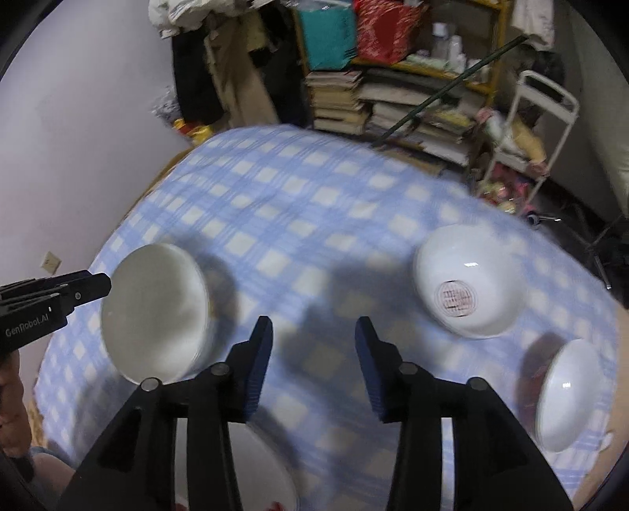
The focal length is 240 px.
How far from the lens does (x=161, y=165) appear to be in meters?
0.967

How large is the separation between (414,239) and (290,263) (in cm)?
13.6

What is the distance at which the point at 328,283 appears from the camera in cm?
22.9

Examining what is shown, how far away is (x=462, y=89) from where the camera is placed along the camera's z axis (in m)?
0.556

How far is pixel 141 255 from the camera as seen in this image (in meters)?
0.198

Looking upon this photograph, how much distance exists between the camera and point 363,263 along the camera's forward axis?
237mm

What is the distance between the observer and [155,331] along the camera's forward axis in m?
0.207

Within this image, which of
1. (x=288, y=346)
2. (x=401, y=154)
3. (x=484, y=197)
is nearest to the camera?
(x=288, y=346)

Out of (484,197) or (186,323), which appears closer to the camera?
(186,323)

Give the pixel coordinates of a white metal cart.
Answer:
(545, 102)

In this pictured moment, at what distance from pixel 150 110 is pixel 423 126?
1157 mm

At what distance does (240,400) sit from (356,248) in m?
0.201

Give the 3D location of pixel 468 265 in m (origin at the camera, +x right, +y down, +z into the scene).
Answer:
(0.159, 0.005, 0.214)

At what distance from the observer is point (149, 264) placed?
0.657 ft

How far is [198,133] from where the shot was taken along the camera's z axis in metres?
0.885

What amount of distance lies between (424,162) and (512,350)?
866mm

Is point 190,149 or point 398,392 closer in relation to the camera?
point 398,392

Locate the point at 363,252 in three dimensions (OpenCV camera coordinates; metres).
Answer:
(0.050, -0.009, 0.243)
